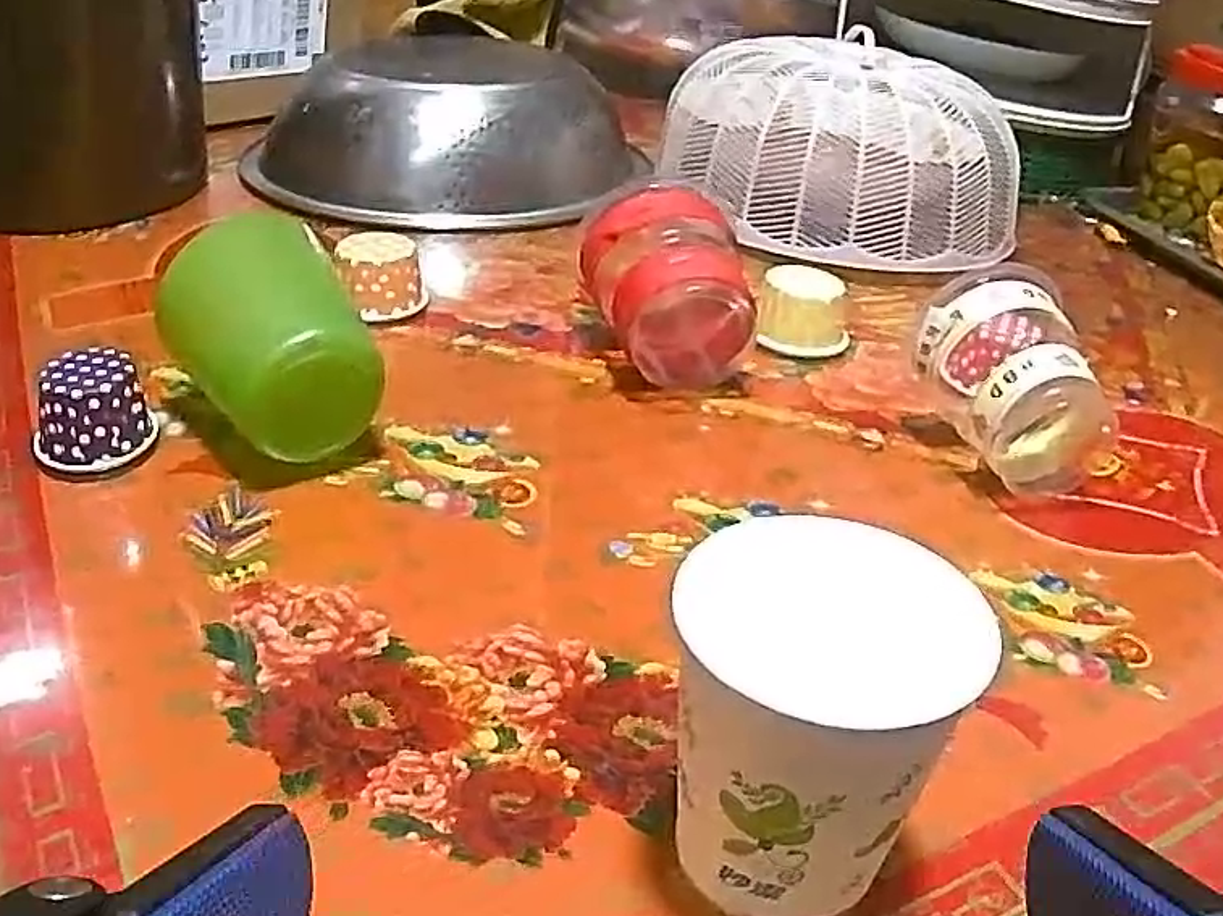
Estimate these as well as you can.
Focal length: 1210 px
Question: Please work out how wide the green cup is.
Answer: 0.061 meters.

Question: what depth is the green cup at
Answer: 0.393 meters.

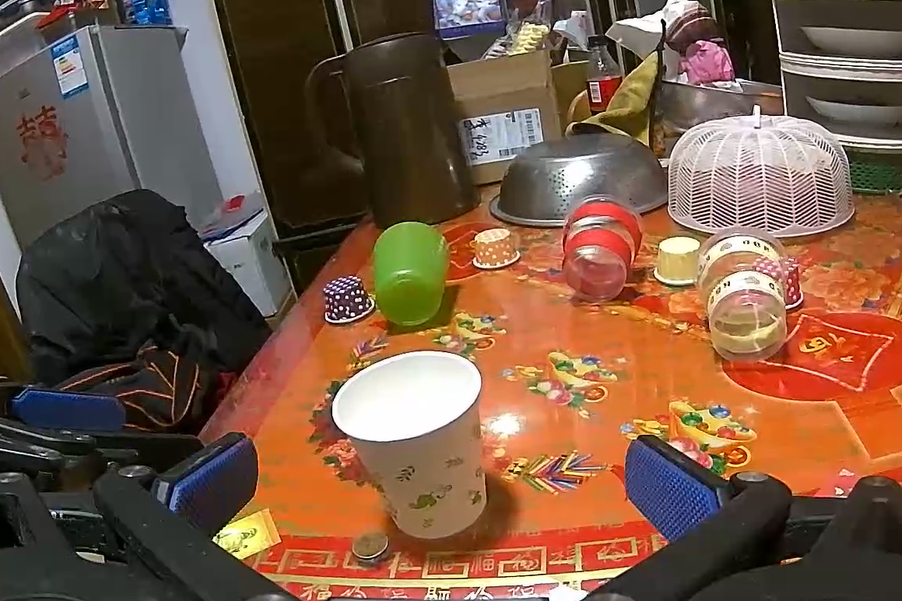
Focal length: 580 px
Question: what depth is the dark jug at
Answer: 0.724 meters.

